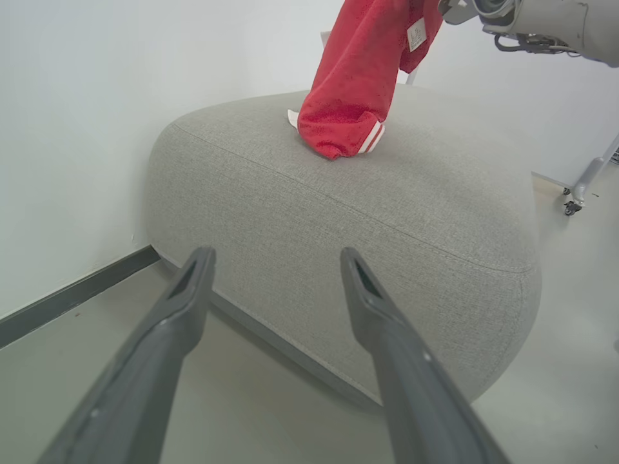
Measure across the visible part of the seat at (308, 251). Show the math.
Actual span ≈ 51.6 cm
Edge pixels: (167, 262), (536, 234)
Span in the image = √((536 − 167)² + (262 − 234)²) = 370 px
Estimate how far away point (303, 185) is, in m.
0.374
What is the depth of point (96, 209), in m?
0.514
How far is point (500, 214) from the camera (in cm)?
36.2
